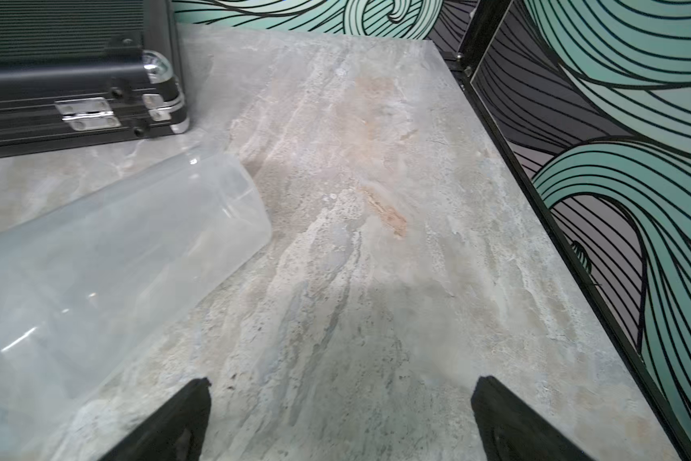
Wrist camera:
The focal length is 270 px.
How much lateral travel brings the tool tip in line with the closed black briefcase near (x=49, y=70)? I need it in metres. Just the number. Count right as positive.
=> -0.205
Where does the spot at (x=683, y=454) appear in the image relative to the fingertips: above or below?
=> below
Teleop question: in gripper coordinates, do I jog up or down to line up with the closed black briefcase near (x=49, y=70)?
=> up
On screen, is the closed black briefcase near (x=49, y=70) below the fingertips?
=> no
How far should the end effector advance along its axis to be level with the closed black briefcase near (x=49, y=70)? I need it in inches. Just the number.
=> 6.1
